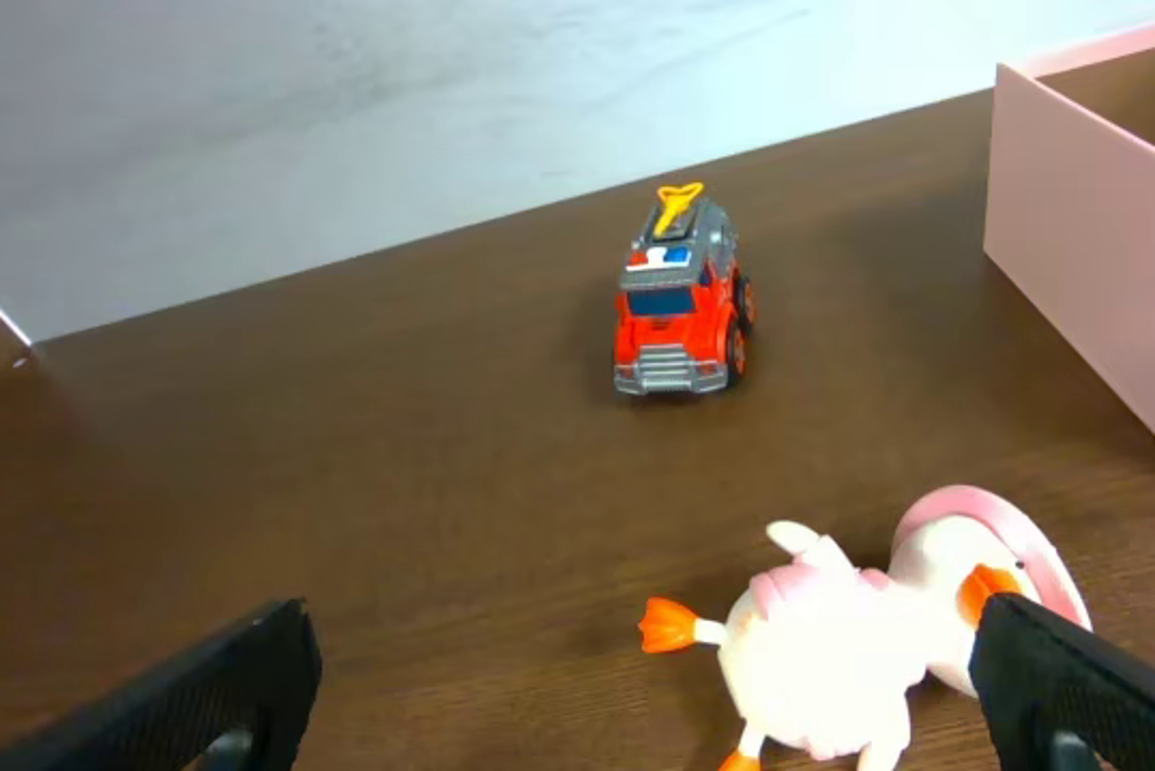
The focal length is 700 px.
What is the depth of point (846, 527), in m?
0.272
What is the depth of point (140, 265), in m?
0.603
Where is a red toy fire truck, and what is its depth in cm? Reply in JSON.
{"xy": [683, 301], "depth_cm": 32.3}
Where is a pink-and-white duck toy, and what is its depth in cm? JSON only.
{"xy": [836, 632], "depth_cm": 19.2}
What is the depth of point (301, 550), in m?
0.337
